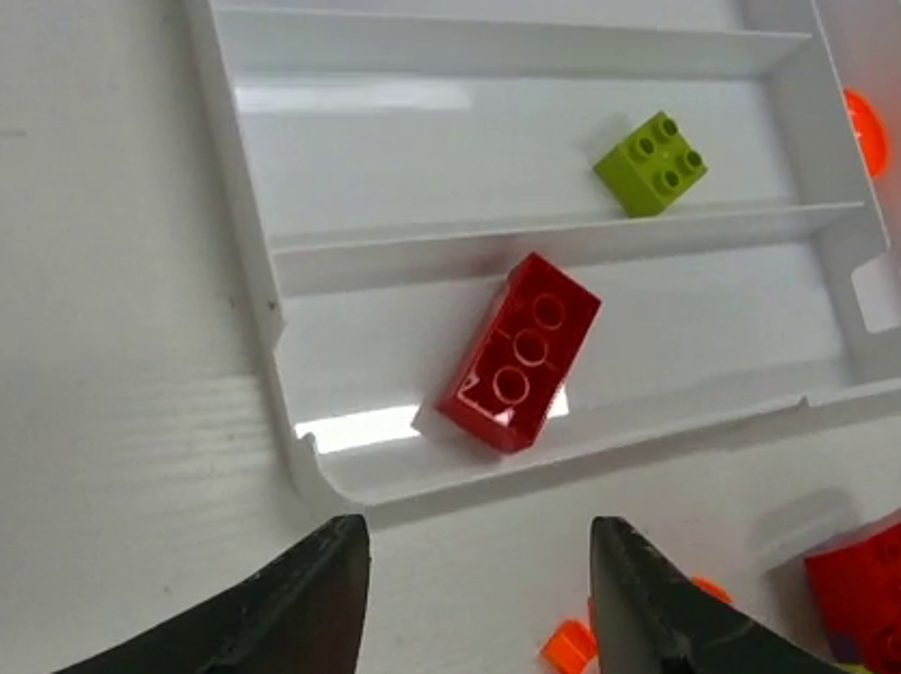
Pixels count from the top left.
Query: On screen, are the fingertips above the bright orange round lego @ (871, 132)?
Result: no
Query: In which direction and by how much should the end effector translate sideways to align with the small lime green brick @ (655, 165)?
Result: 59 millimeters to the right
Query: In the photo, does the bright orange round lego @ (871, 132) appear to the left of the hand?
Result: no
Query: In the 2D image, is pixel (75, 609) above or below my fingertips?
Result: below
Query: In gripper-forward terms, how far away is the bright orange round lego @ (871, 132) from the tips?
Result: 287 millimeters
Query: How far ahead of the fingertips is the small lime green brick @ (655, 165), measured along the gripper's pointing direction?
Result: 214 millimeters
